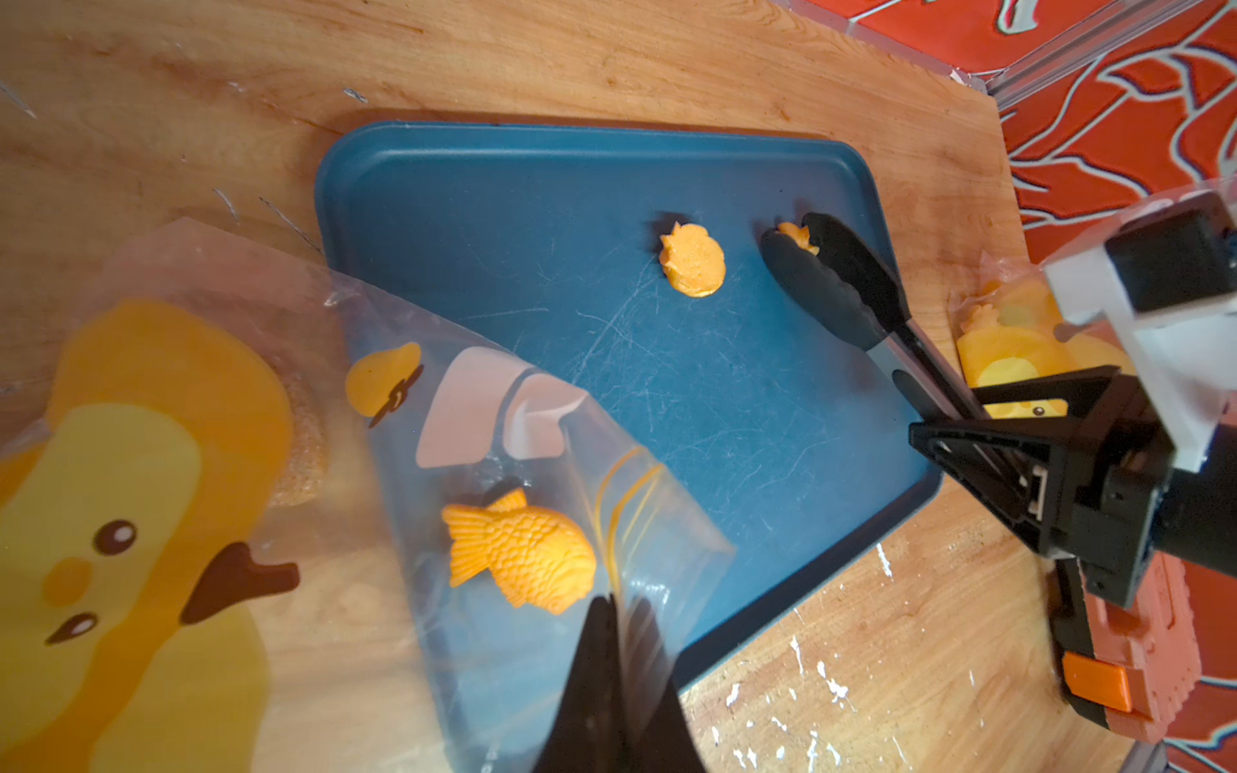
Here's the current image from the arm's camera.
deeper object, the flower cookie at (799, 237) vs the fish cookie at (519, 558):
flower cookie
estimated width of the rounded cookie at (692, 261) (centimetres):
4.0
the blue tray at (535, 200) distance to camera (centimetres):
21.9
